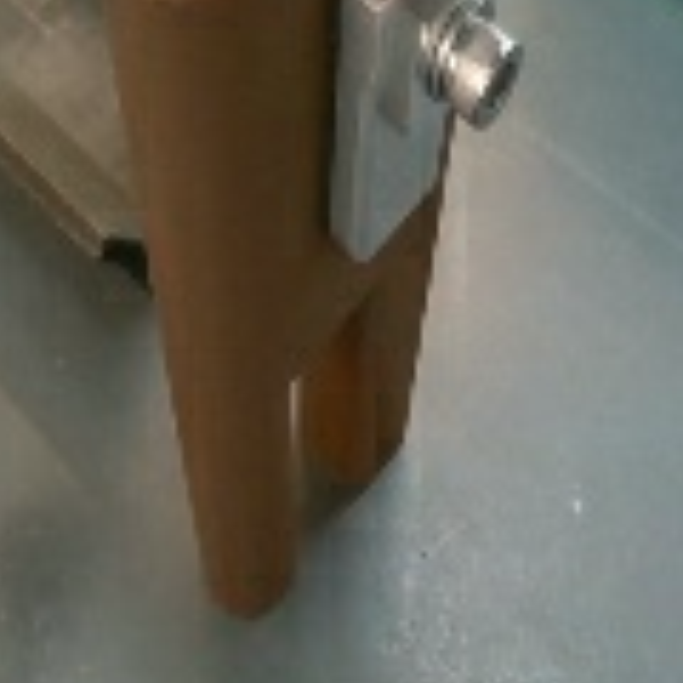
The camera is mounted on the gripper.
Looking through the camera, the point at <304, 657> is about 220 mm away.
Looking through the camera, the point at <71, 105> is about 277 mm away.
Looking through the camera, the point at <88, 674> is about 215 mm away.
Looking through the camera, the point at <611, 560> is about 236 mm away.
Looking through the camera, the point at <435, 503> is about 238 mm away.
